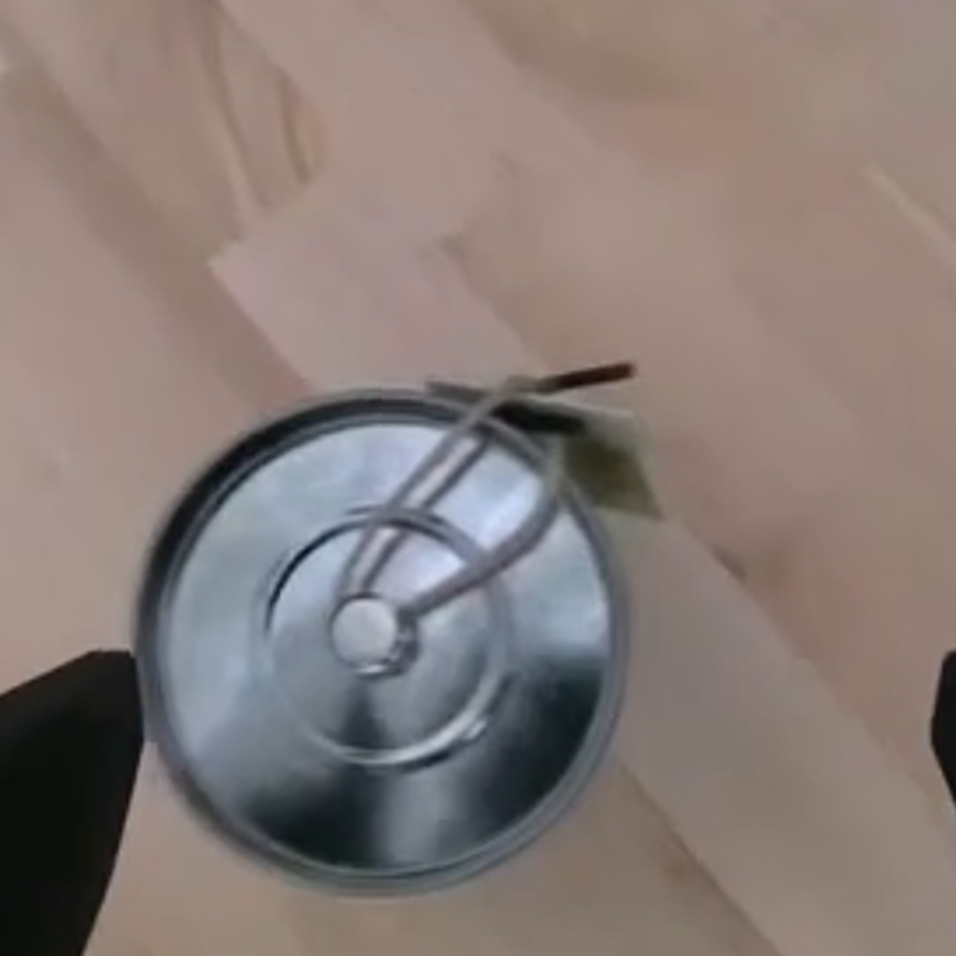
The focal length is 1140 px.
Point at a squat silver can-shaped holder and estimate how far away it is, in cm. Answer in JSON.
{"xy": [379, 614], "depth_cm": 16.7}
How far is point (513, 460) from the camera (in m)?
0.17
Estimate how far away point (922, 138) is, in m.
0.28
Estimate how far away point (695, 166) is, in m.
0.28
